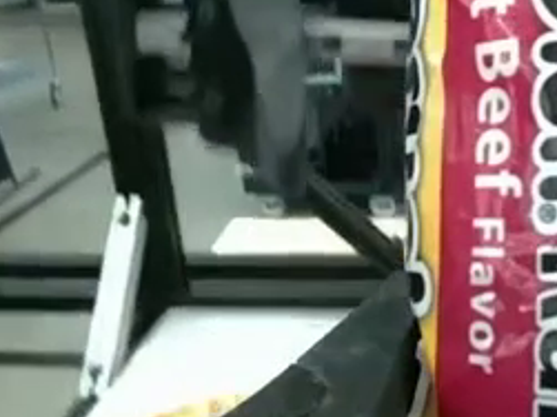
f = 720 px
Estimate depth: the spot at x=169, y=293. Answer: I'd say 25.3 inches.
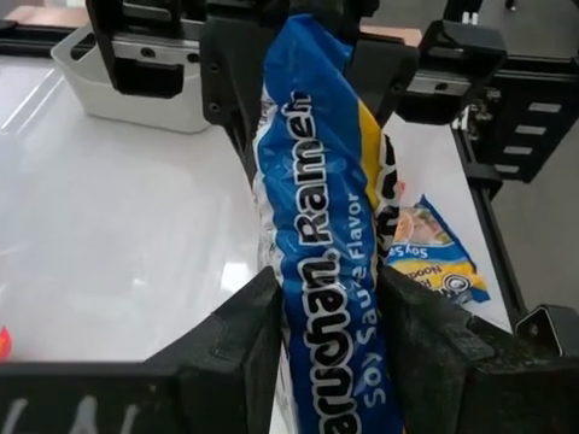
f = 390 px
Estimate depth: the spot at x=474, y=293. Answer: I'd say 12.8 inches.
